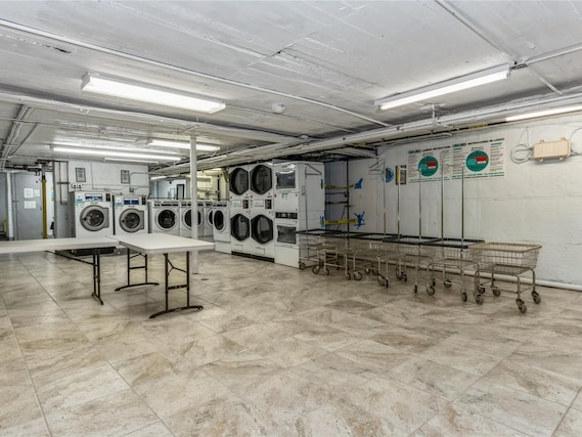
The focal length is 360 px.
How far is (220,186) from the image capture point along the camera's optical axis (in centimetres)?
1213

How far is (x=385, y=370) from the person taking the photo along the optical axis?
277cm

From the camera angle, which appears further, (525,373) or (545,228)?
(545,228)

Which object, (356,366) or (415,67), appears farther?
(415,67)

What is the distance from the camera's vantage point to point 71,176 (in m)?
8.96

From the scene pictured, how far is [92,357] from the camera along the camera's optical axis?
9.79ft

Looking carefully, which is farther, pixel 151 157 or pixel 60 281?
pixel 151 157

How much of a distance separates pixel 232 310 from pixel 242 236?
4.20 meters

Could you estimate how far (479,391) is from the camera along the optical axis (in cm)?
249

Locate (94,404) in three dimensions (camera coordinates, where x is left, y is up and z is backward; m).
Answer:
(1.29, -1.22, -2.30)

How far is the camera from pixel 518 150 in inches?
218

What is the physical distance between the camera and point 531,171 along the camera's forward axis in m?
5.45

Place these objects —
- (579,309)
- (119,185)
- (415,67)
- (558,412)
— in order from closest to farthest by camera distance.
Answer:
(558,412), (415,67), (579,309), (119,185)

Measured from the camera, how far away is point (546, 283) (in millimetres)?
5335

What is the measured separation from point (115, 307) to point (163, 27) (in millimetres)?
3381

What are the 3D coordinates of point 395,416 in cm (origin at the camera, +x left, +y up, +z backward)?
(-64, -121, -221)

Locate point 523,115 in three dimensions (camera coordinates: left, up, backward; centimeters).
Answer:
(-269, 120, -425)

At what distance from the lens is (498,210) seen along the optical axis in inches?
228

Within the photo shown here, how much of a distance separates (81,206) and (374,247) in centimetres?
687

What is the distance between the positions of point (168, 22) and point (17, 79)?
2151 millimetres

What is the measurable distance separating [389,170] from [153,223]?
6277mm

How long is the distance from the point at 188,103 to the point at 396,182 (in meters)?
4.52

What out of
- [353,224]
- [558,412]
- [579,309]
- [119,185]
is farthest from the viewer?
[119,185]
